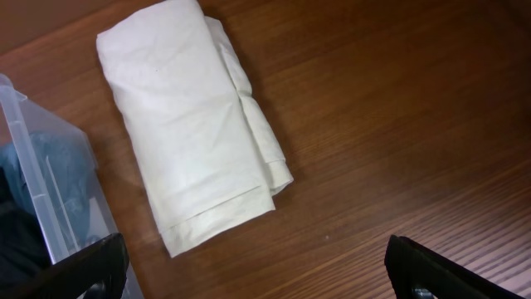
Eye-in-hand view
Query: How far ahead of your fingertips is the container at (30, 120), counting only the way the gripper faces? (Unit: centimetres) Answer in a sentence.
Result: The fingertips would draw even with the container at (30, 120) after a forward move of 18.4 centimetres.
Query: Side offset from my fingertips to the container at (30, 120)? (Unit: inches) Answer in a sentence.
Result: In the left-right direction, the container at (30, 120) is displaced from the claw by 9.3 inches to the left.
